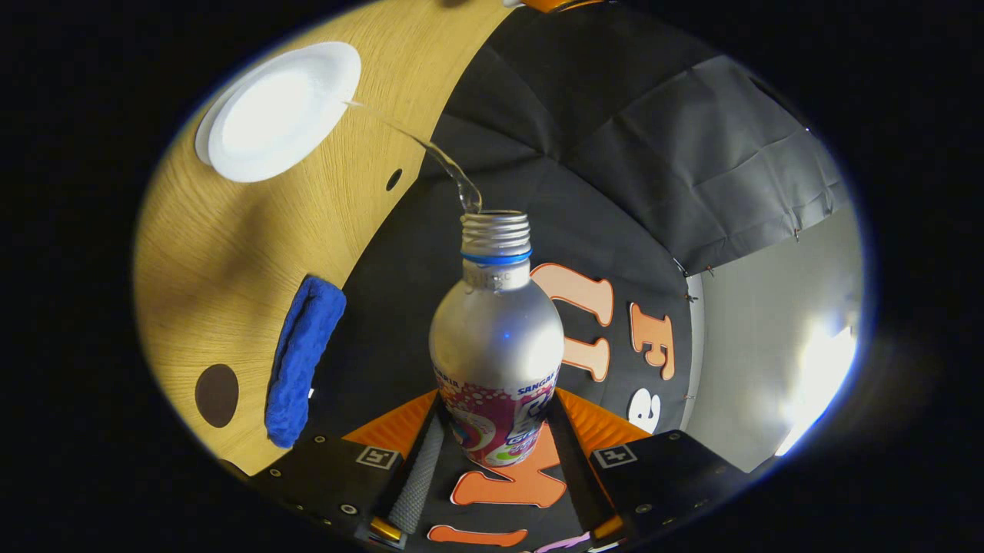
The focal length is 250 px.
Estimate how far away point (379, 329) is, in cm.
48.4
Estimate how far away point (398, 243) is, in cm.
59.2
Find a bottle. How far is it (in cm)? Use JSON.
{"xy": [496, 329], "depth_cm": 9.0}
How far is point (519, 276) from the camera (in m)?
0.095
